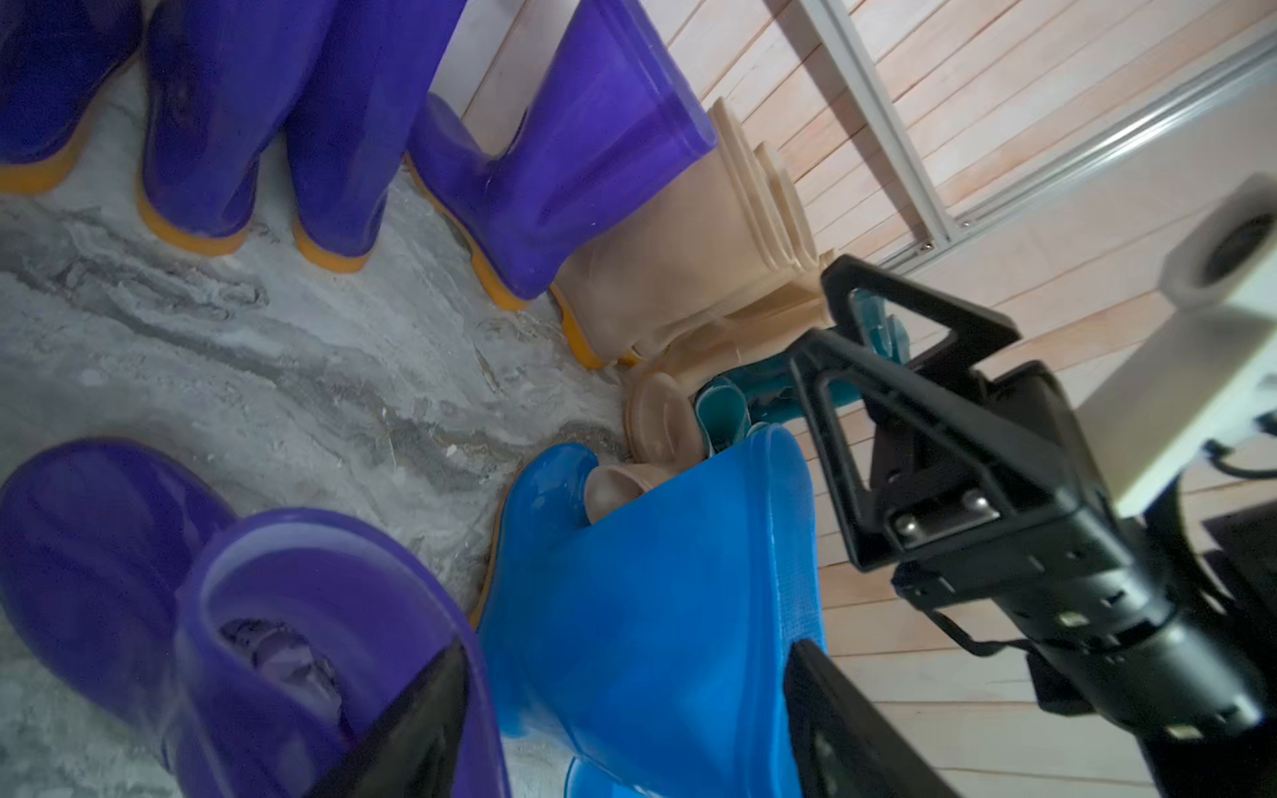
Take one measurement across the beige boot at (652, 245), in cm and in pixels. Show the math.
Actual size ≈ 25.9 cm
Edge pixels: (556, 298), (767, 184)
Size in pixels = √((767 - 556)² + (298 - 184)²) = 240 px
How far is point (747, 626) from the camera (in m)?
0.188
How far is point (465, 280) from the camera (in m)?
0.473
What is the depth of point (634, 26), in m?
0.309
